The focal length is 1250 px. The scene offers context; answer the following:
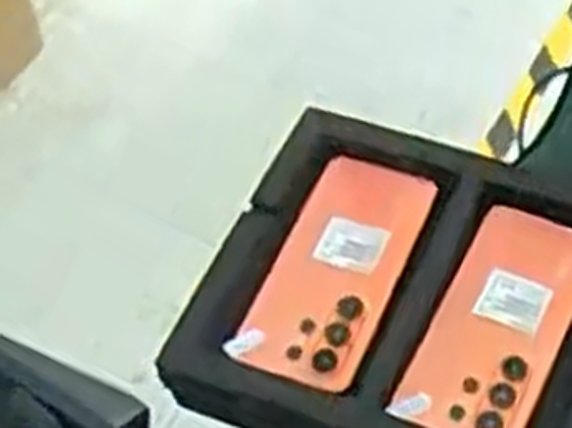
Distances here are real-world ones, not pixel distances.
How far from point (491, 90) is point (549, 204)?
49.63 inches

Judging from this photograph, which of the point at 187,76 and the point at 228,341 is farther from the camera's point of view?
the point at 187,76

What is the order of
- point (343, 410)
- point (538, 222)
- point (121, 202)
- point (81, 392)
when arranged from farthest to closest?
point (121, 202) → point (538, 222) → point (343, 410) → point (81, 392)

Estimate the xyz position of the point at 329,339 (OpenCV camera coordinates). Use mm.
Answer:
(27, 76, 762)

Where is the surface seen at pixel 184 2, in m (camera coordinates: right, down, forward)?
(-0.169, -0.355, 2.138)

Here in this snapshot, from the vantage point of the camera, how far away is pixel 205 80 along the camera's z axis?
211.6 cm

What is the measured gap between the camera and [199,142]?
6.842 feet

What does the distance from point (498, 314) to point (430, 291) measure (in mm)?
46

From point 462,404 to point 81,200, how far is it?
1.396 m

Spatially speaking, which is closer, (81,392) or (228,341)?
(81,392)

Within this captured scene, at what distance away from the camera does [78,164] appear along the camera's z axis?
6.746 ft

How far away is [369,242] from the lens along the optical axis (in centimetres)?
80.1

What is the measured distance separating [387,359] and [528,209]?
145 millimetres

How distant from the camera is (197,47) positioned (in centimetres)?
212.8

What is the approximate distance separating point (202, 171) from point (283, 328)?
1323 millimetres

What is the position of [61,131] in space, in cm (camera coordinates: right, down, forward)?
(-35.9, -13.3, 206.9)

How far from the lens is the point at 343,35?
212.5 cm

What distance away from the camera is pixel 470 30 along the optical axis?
2.090 m

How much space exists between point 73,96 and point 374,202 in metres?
1.342

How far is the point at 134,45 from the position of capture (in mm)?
2121

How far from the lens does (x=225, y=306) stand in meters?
0.784

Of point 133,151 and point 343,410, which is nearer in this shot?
point 343,410

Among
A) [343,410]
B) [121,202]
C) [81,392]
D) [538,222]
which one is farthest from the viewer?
[121,202]
